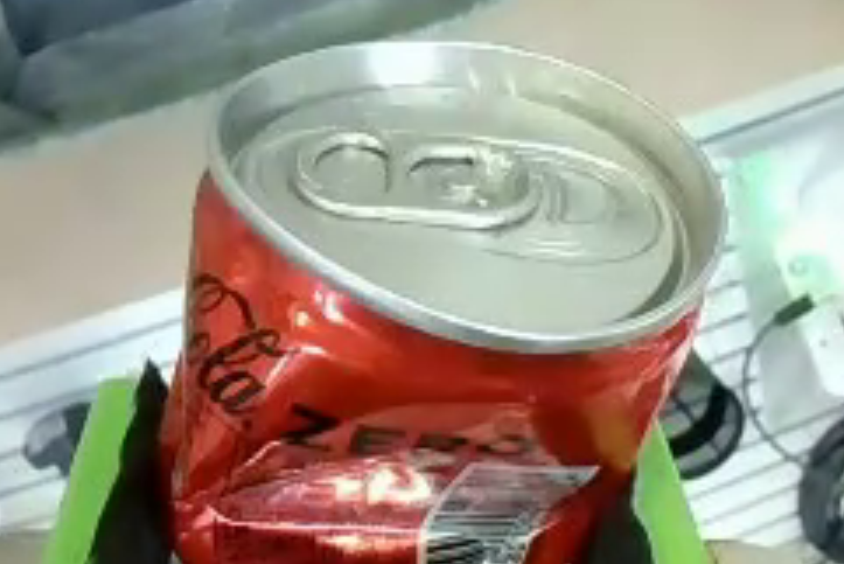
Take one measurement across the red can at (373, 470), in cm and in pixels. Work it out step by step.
Real span ≈ 4.5 cm
Endpoints: (167, 441), (607, 503)
Apparent span = √((607 − 167)² + (503 − 441)²) = 444 px
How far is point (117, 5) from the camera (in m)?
0.633
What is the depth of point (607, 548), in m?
0.126
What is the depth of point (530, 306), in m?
0.110
